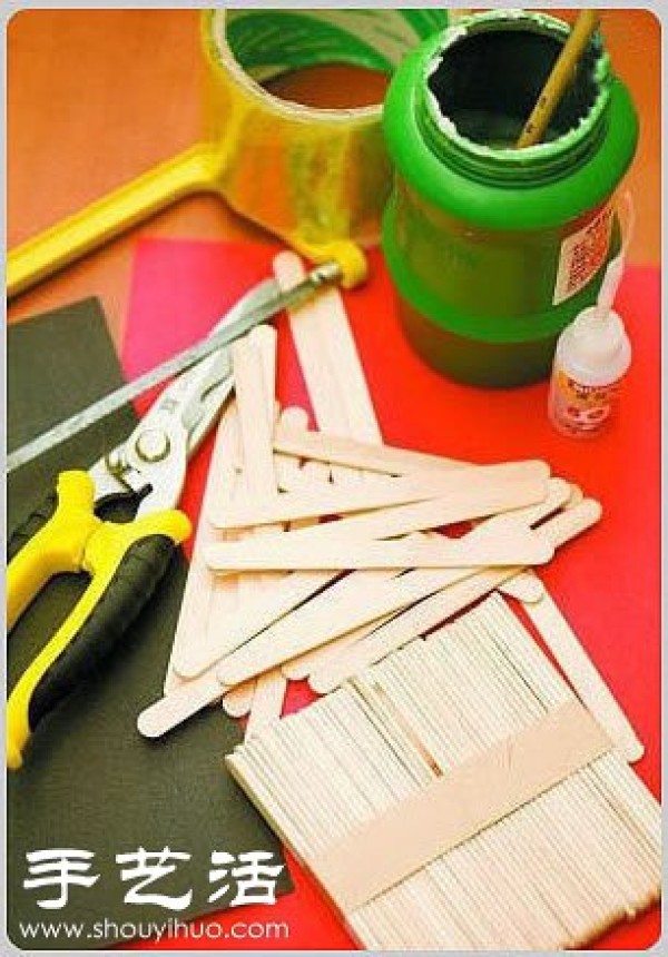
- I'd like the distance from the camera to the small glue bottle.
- 0.899 m.
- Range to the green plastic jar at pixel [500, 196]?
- 0.867 m.
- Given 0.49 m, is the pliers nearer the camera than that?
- No.
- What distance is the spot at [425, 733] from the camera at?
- 0.871 m.
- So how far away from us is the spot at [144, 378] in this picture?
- 0.944 m.
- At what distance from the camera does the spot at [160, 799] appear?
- 0.875 m.
